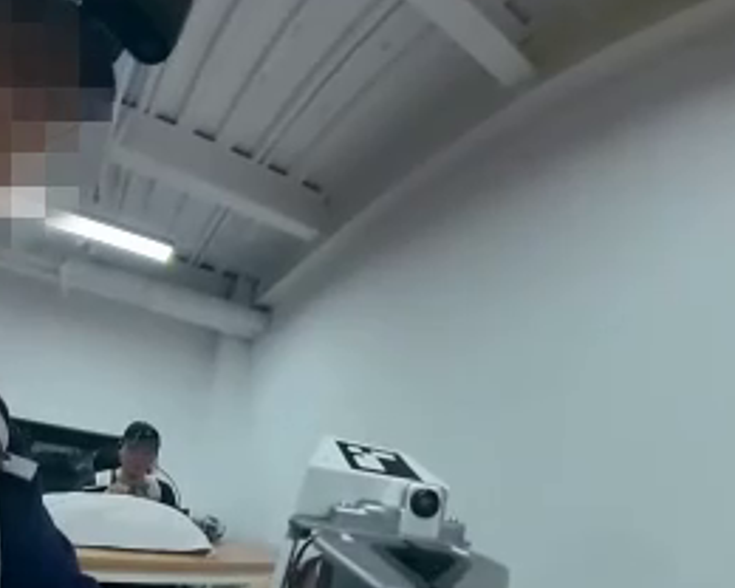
Give me the range from the camera to the surface at column 301, row 120. I need it in metres. Answer in JSON. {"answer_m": 2.99}
How far off is the surface at column 187, row 125 from whoever took this picture, in metres? Answer in JSON. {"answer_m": 3.13}
Depth check: is the surface at column 532, row 80 in front of the surface at column 151, row 332 from the camera's point of view? Answer in JSON. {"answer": true}
From the camera, how far is the surface at column 196, row 255, in metres? Answer in JSON. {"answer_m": 4.59}
Checking: how far is the surface at column 187, row 125 from the surface at column 320, row 323, in metres? Answer in JSON. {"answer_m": 1.72}
